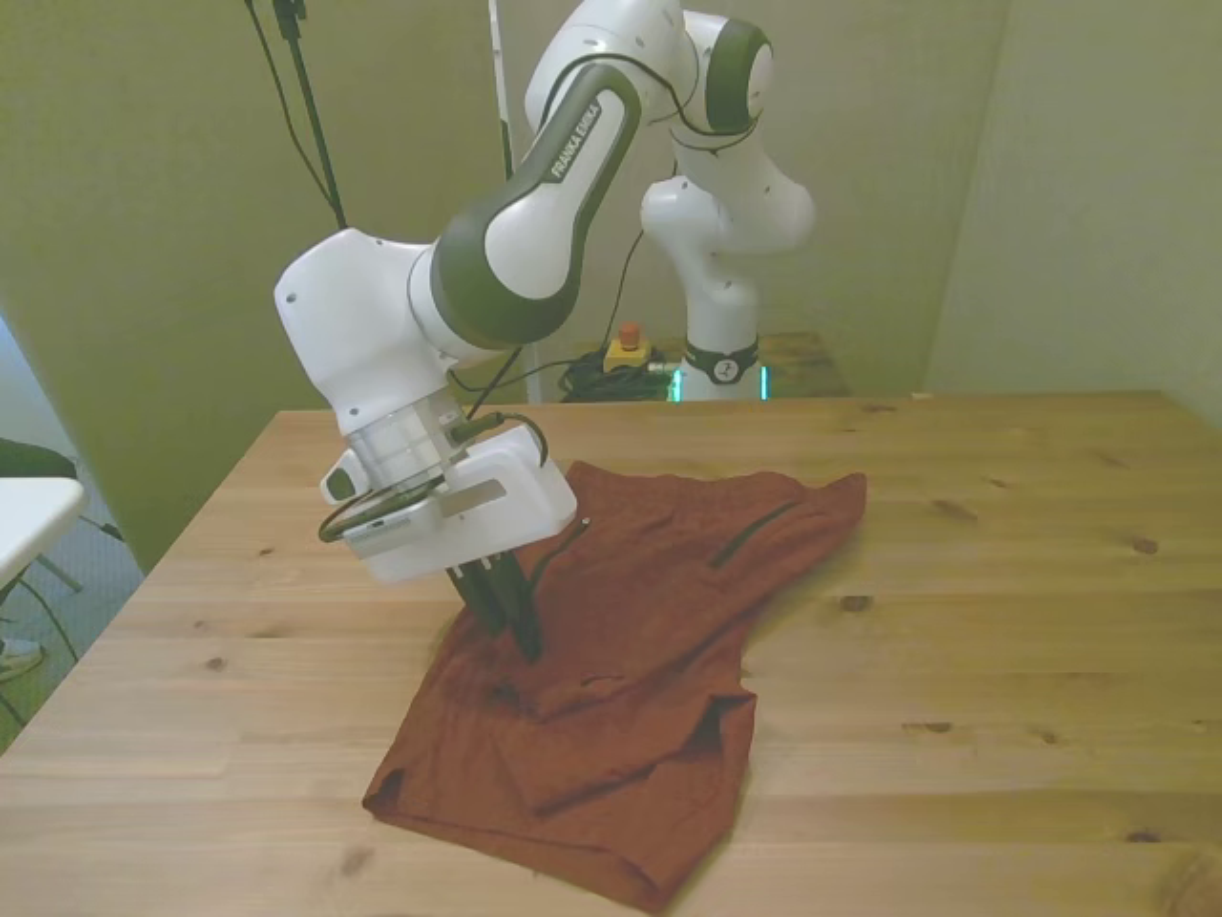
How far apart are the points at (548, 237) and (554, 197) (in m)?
0.038
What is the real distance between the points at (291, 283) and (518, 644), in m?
0.312
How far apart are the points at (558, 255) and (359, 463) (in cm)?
20.7
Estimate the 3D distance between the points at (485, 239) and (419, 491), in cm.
18.7
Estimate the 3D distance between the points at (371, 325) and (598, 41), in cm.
31.4
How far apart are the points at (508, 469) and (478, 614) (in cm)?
14.5
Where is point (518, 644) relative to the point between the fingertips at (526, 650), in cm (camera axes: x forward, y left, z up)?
-1.5, 0.4, 0.8
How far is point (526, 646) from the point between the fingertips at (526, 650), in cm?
2.0
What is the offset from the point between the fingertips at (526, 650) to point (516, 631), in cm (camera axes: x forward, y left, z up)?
-2.0, 0.5, 2.0
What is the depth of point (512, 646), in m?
0.604
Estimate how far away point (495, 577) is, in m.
0.574
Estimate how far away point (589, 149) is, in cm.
54.8
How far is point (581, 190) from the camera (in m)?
0.536
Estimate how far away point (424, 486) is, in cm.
54.6
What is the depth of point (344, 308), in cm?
51.0
